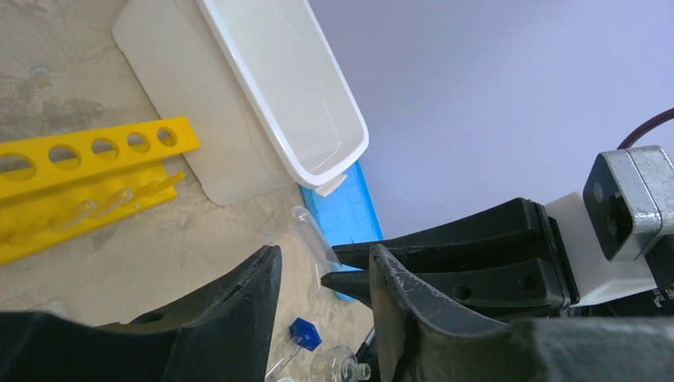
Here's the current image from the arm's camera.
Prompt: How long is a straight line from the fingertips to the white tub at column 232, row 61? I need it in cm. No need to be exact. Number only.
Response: 28

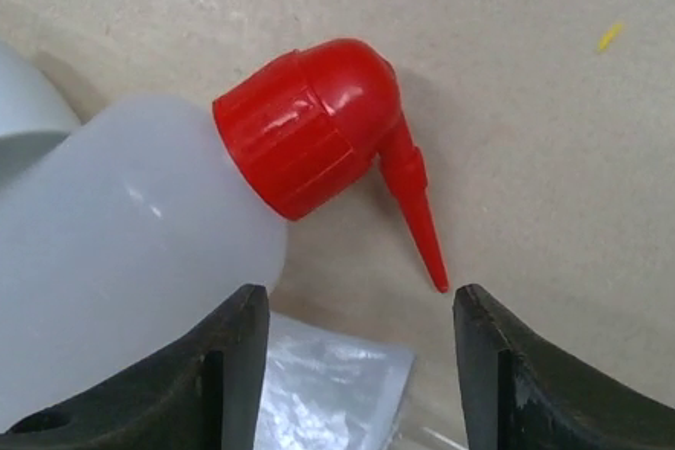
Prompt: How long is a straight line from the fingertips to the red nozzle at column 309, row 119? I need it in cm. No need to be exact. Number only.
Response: 4

